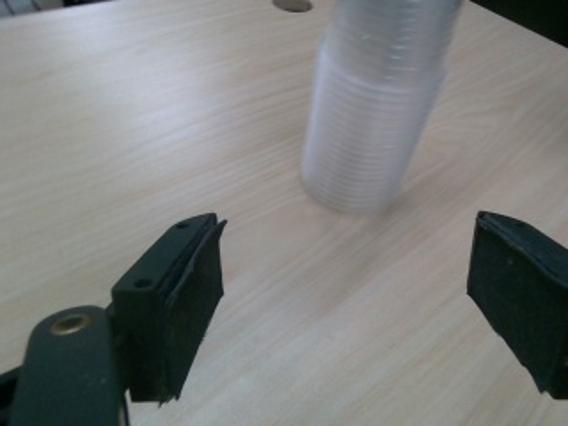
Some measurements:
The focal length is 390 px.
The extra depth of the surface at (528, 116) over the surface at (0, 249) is 13.5 centimetres.
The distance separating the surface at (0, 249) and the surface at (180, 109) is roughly 15.6 centimetres.
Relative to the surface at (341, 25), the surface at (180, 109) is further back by 13.1 centimetres.
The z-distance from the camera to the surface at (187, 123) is 30.3 centimetres.
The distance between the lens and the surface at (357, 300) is 21.7 centimetres.
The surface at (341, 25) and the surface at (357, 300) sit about 14.5 centimetres from each other.
